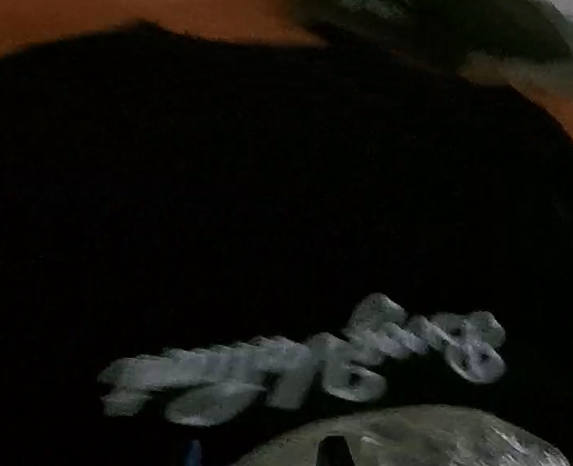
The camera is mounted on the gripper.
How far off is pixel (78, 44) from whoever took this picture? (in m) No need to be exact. 0.29 metres.
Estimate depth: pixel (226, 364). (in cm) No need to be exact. Its depth is about 17 centimetres.
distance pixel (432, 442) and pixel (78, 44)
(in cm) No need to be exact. Best guess: 30 centimetres.
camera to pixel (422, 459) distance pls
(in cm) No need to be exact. Approximately 15 centimetres.
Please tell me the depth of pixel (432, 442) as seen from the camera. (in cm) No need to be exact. Depth: 16 centimetres.
